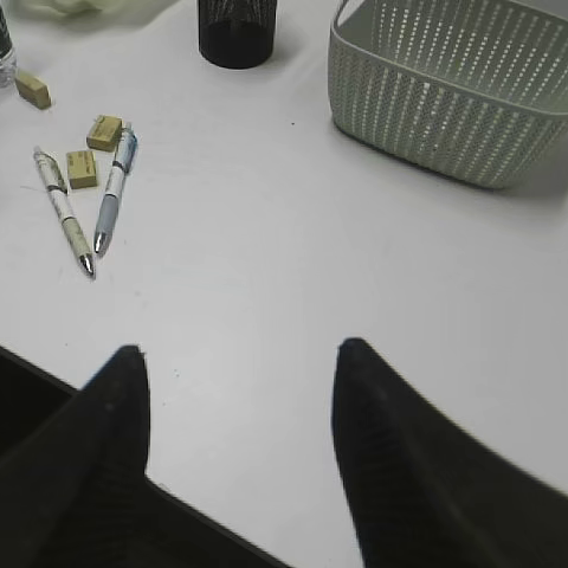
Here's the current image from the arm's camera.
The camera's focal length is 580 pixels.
Which thirds line would the tan eraser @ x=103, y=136 have to cross the centre of the frame to reach: left or right?
right

Viewed in portrait after an anticlockwise quarter-turn, does the tan eraser lie toward the top or bottom?
bottom

